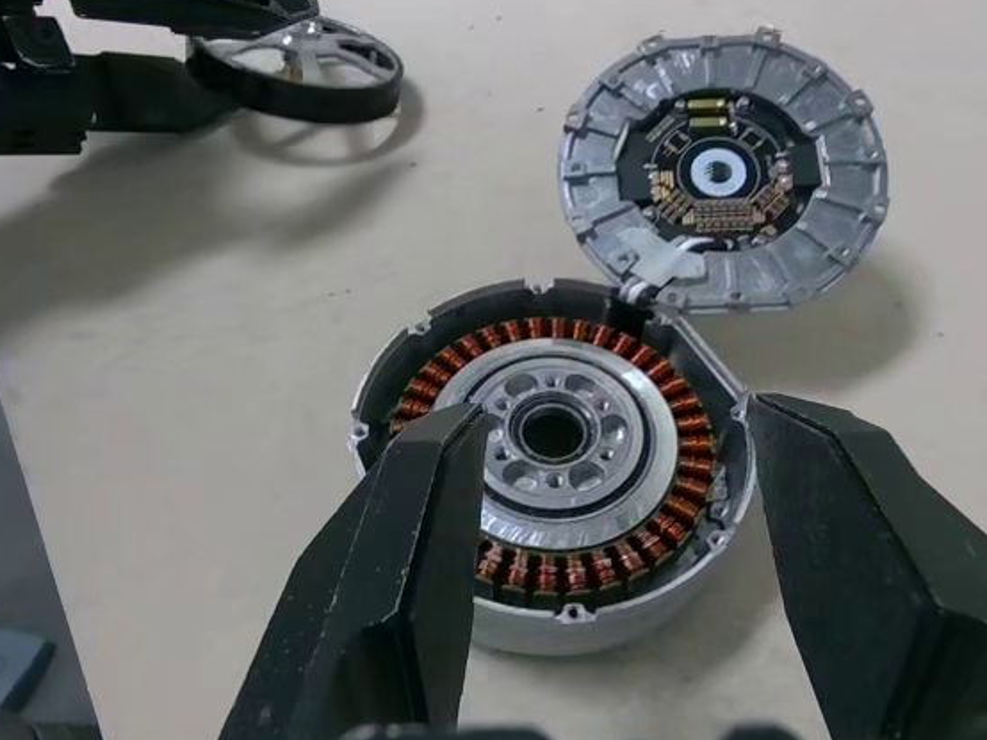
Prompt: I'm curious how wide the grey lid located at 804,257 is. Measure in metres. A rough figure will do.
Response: ~0.09 metres

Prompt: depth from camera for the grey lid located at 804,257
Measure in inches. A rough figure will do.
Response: ~8 inches

